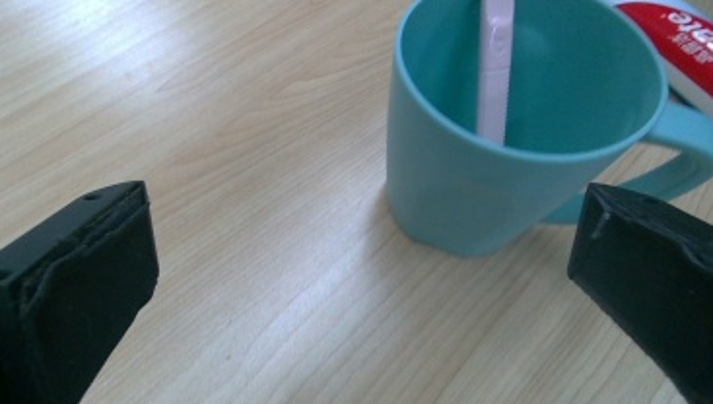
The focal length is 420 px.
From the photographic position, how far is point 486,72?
16.9cm

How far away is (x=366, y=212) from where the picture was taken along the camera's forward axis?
22.5 cm

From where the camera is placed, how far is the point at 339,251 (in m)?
0.214

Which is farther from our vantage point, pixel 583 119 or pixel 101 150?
pixel 101 150

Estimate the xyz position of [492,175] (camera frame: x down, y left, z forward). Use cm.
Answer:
(-0.8, -4.3, 13.6)

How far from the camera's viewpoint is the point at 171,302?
19.8cm

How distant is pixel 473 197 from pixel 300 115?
13.6 cm

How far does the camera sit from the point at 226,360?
187 mm

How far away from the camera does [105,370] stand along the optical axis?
182mm

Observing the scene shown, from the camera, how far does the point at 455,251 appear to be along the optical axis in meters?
0.211

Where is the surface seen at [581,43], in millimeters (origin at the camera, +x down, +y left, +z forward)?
(-63, -90, 172)

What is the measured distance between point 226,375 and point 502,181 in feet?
0.466

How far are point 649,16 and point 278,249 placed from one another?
0.267 meters

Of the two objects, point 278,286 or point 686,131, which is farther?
point 278,286

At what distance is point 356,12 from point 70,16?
20.3cm

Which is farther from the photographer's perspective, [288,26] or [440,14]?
[288,26]

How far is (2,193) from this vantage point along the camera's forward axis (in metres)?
0.221
